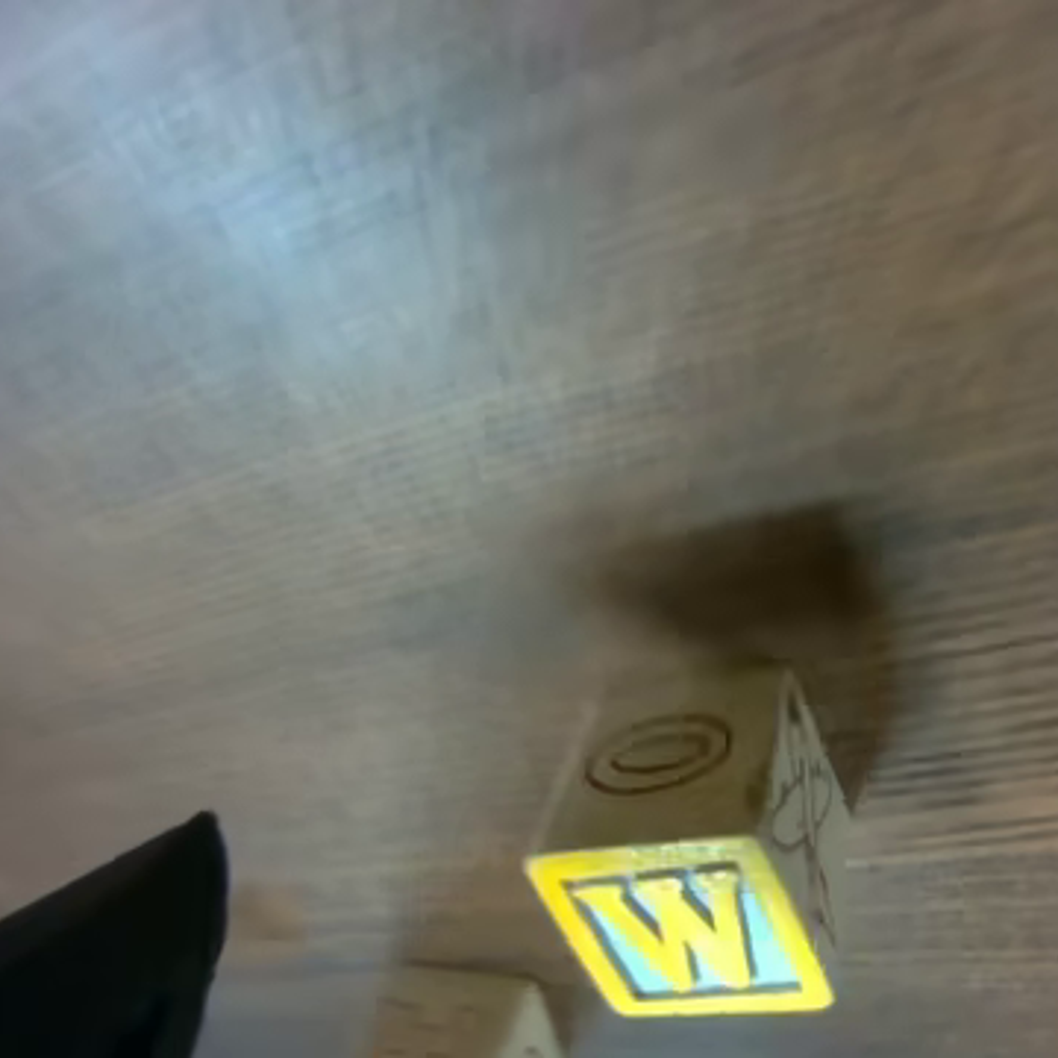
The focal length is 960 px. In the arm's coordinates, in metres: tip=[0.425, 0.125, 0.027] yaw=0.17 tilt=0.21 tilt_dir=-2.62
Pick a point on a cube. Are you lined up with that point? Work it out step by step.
Cube: pixel (695, 839)
Going straight down, the gripper lands at: (691, 787)
Offset right in the picture ≈ 0.002 m
Offset up in the picture ≈ -0.002 m
Picture right, in the arm's axes = (cos(yaw), sin(yaw)) = (cos(0.17), sin(0.17)) = (0.986, 0.169)
Picture up, in the arm's axes = (-sin(yaw), cos(yaw)) = (-0.169, 0.986)
Move = offset right * picture right + offset up * picture up = 0.002 * (0.986, 0.169) + (-0.002) * (-0.169, 0.986) = (0.002, -0.002) m
Target = tip + move = (0.425, 0.125) + (0.002, -0.002) = (0.427, 0.123) m
Distance to move = sqrt(0.002^2 + (-0.002)^2) = 0.003 m
Lined up (within 0.02 m)? 0.003 < 0.02, so yes
